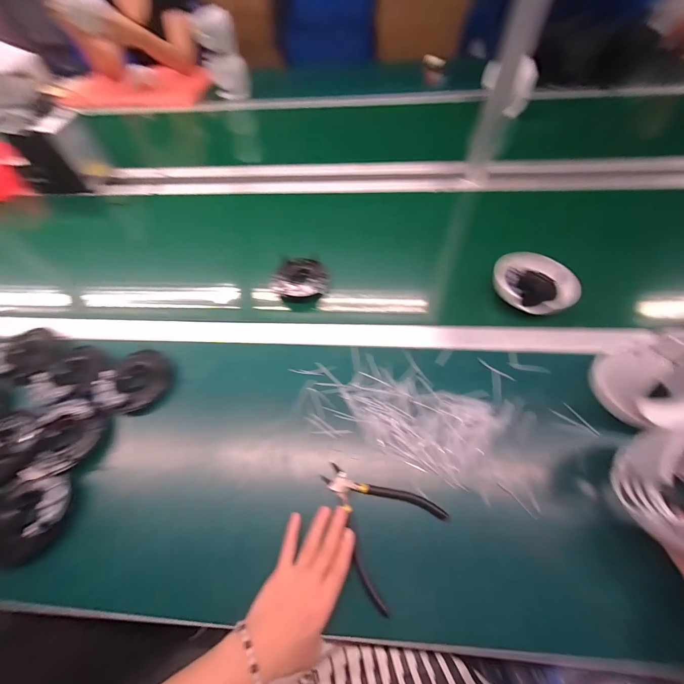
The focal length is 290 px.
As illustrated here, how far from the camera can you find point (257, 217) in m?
0.992

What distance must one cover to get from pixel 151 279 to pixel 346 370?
831mm

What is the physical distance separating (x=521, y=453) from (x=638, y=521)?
122 mm

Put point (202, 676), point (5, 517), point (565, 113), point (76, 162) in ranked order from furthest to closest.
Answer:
point (565, 113) > point (76, 162) > point (5, 517) > point (202, 676)

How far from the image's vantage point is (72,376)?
0.454 metres

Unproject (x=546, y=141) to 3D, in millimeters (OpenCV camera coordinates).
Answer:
(988, -968, 1398)

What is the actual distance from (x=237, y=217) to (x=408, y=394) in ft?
2.846

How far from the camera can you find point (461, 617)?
370mm

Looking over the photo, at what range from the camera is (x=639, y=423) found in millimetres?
365

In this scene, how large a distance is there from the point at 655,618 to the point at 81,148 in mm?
1322

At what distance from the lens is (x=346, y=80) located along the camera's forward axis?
5.658 feet

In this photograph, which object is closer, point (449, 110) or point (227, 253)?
point (449, 110)

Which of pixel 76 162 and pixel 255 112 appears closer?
pixel 76 162

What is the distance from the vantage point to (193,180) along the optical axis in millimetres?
843

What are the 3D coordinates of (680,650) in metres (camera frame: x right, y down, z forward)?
(0.327, 0.298, 0.279)

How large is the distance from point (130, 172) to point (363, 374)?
89.9 centimetres

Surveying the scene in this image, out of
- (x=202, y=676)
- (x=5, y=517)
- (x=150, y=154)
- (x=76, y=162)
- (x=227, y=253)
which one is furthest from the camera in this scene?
(x=150, y=154)

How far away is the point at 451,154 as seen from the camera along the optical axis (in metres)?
0.811

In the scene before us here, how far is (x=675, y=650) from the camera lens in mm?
281

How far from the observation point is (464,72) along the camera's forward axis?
50.68 inches

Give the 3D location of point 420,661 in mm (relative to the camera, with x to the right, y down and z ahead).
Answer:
(94, 383, 346)

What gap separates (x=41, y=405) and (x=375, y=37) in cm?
213.3

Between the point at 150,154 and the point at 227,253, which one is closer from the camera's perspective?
the point at 227,253
